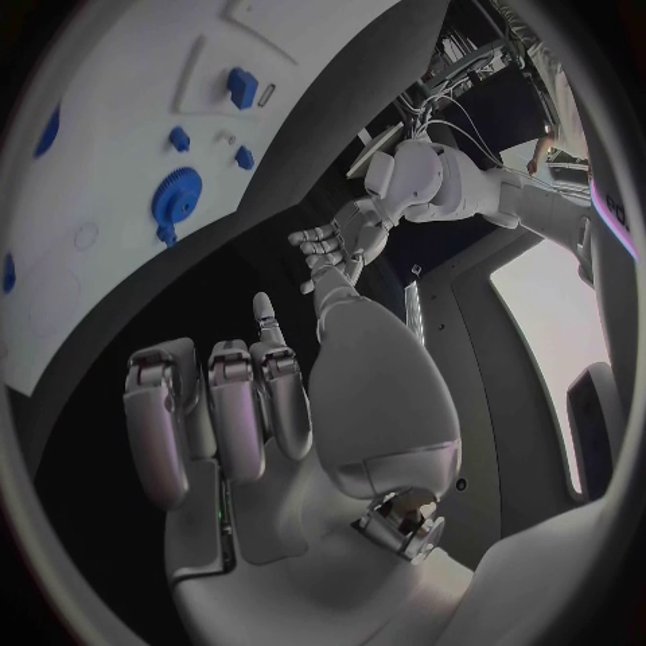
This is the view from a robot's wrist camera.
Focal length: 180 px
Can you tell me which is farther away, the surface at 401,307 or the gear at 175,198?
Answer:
surface at 401,307
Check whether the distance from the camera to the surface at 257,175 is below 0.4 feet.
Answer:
no
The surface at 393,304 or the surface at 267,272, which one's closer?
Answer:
surface at 267,272
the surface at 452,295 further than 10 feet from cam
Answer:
no
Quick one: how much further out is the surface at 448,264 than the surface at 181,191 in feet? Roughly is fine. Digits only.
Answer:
7
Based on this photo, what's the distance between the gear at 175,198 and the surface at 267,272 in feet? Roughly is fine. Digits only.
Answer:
2
